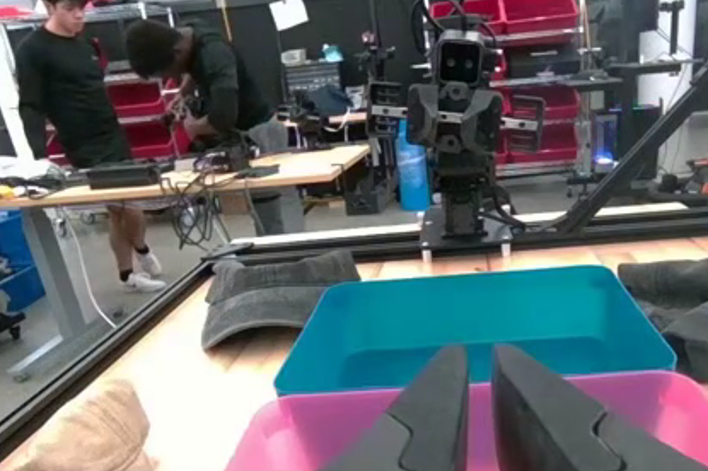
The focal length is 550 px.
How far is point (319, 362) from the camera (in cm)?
47.4
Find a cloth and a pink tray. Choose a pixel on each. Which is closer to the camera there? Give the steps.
Cloth: pixel (265, 296), depth ≈ 63.0 cm
Pink tray: pixel (307, 425), depth ≈ 34.7 cm
Depths: 34.7 < 63.0
Closer to the camera: pink tray
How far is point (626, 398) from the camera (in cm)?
34.7
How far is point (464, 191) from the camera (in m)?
0.756
